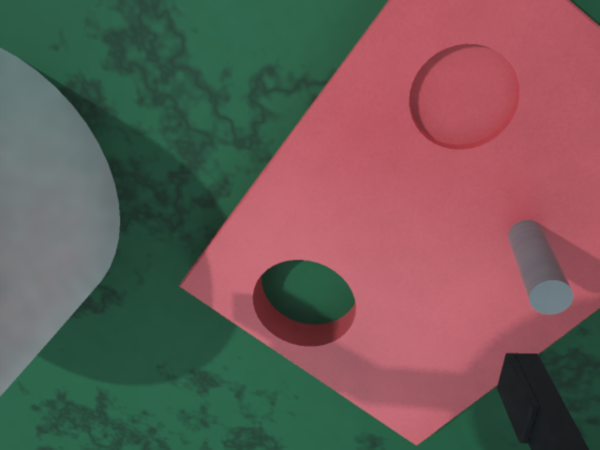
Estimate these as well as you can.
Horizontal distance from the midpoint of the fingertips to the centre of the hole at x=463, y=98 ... 0.063 meters
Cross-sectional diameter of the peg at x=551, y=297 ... 0.009 meters
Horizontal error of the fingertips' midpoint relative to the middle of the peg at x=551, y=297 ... 0.066 meters
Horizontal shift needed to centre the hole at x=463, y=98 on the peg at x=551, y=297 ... 0.043 meters
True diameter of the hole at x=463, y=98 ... 0.027 meters
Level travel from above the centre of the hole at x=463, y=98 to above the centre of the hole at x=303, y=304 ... 0.079 meters
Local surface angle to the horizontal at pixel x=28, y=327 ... 90 deg
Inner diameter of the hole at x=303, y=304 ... 0.033 meters
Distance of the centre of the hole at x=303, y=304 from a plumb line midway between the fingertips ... 0.022 meters
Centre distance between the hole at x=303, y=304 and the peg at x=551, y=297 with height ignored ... 0.069 meters
